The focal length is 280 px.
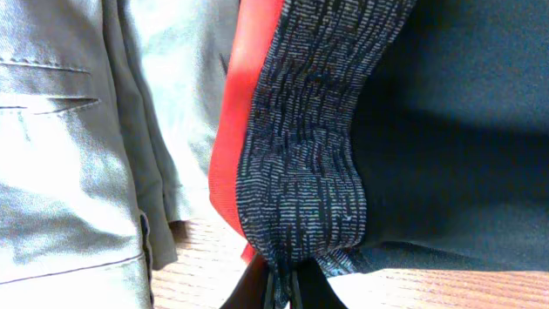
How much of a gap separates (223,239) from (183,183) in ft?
0.135

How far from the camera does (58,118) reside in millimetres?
102

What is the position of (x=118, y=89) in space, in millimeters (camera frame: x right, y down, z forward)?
(-76, -32, 139)

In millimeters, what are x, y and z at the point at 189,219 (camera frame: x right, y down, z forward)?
(-48, 37, 159)

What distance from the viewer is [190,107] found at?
0.463 ft

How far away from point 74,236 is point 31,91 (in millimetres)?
58

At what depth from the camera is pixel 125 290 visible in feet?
0.393

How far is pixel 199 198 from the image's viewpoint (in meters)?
0.155

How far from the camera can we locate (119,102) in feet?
0.456

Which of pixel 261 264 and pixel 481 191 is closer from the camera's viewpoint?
pixel 261 264

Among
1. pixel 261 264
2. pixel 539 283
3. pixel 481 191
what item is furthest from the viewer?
pixel 539 283

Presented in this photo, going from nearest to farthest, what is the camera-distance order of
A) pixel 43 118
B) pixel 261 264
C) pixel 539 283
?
pixel 261 264, pixel 43 118, pixel 539 283

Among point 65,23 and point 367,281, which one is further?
point 367,281

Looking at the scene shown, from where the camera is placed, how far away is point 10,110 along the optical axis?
0.359 feet

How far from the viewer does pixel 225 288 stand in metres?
0.171

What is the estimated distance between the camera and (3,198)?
0.110 meters

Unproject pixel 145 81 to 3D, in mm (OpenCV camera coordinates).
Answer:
(-65, -37, 144)

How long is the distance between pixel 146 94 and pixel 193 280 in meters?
0.112

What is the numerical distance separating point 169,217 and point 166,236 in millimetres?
11

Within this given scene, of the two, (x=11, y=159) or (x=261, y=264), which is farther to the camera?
(x=11, y=159)

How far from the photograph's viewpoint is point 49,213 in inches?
4.49

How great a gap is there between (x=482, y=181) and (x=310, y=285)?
106 mm
